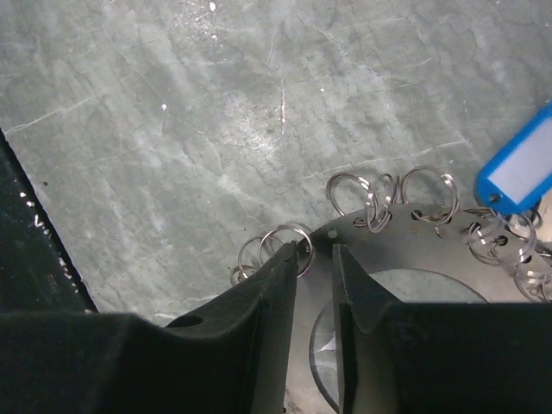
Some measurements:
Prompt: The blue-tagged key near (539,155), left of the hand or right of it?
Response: Easy: right.

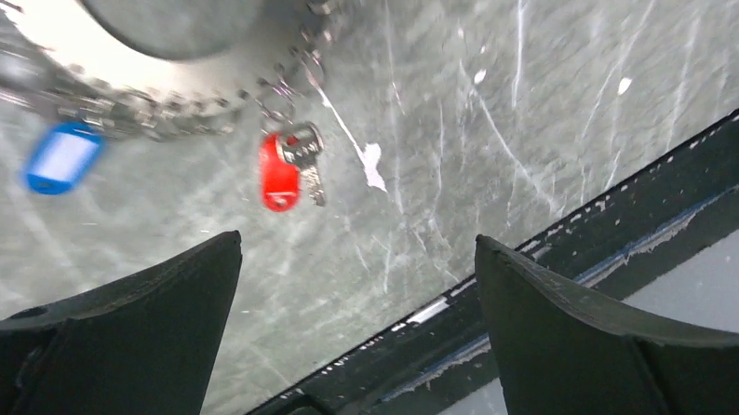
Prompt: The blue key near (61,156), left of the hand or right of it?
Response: Easy: left.

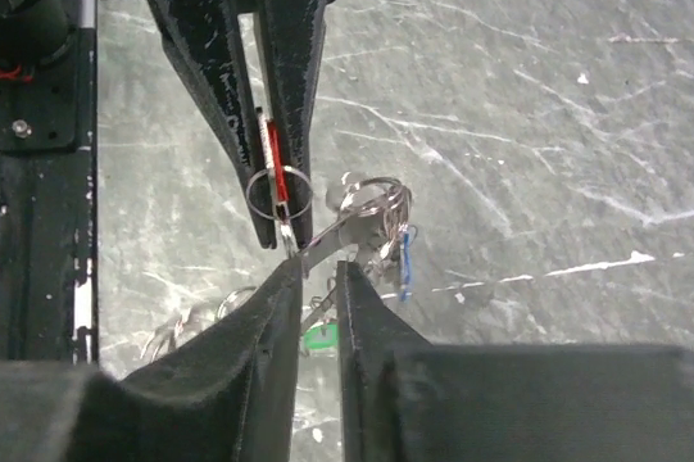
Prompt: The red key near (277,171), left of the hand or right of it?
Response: Easy: left.

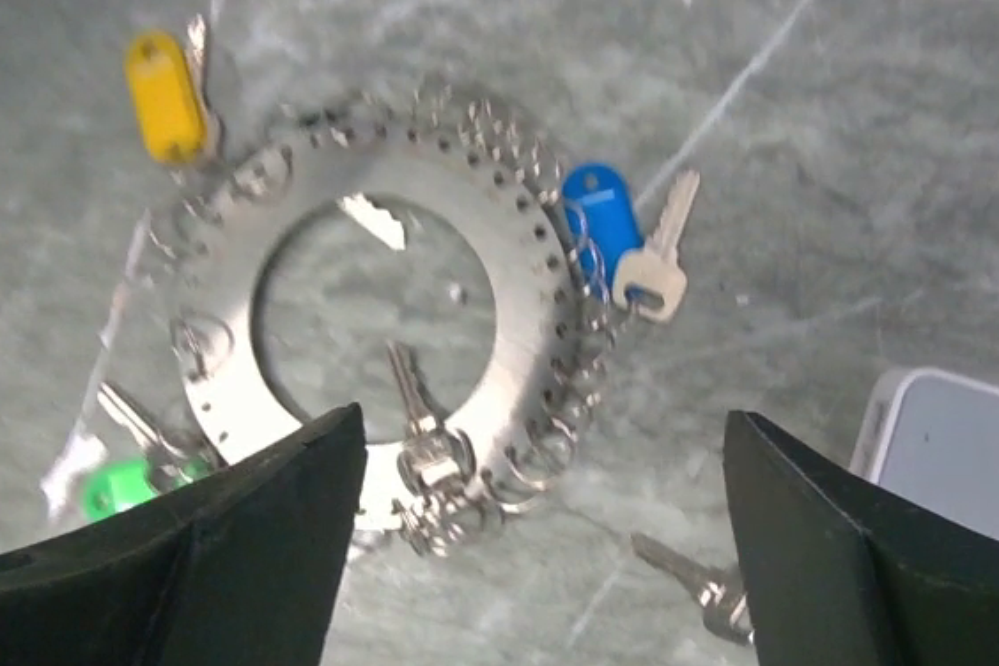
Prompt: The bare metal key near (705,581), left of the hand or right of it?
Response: Easy: right.

